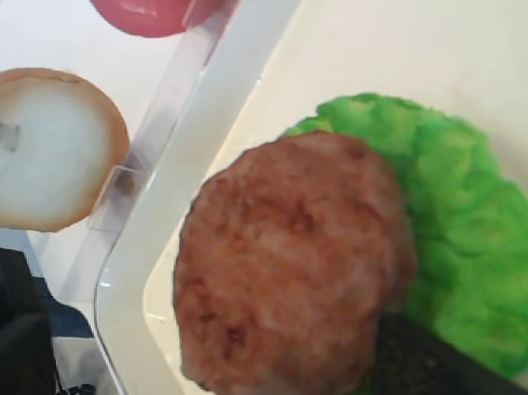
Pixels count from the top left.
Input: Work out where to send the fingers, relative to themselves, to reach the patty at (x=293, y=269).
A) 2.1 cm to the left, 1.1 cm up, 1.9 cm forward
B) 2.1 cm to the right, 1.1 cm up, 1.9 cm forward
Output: B
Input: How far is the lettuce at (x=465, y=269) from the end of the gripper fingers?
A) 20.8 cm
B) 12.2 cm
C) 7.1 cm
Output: C
